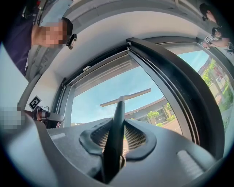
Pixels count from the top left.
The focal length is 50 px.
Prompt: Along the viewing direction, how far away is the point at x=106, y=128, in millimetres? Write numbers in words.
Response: Eighty millimetres.

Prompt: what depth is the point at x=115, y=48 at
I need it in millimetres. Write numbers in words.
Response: Three hundred forty-five millimetres.

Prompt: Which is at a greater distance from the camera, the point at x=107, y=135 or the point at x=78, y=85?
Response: The point at x=78, y=85.

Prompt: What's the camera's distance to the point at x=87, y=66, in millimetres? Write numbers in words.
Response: Three hundred eighty-one millimetres.

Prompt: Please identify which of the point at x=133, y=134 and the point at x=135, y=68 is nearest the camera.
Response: The point at x=133, y=134.

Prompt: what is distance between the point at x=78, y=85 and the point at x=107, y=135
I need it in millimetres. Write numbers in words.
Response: Five hundred ninety-nine millimetres.

